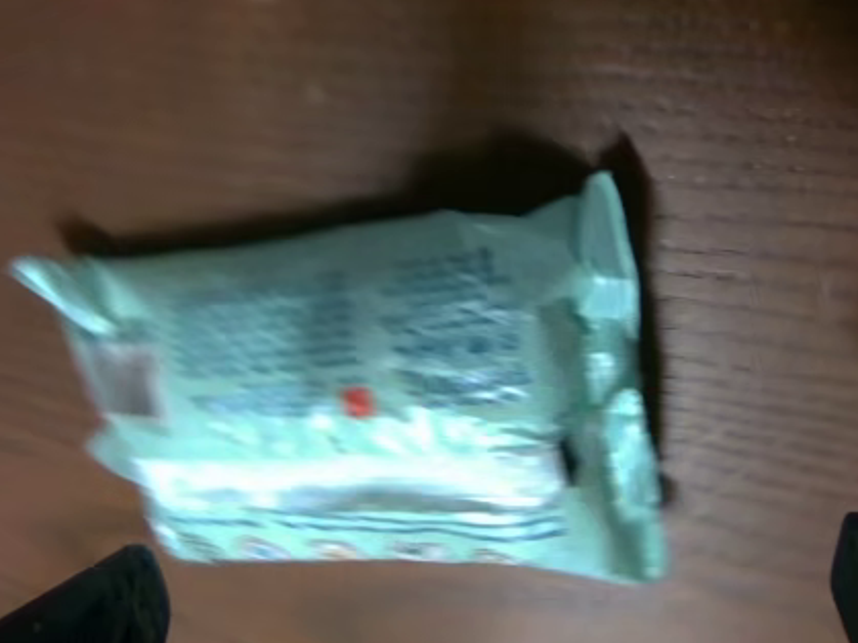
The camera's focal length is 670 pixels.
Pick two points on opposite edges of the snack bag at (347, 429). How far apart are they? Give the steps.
Physical span ≈ 6.7 cm
Endpoints: (319, 234), (366, 558)
Span in the image = √((366 − 319)² + (558 − 234)²) = 327 px
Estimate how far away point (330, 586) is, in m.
0.187
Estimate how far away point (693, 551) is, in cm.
14.2
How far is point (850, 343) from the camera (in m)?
0.110
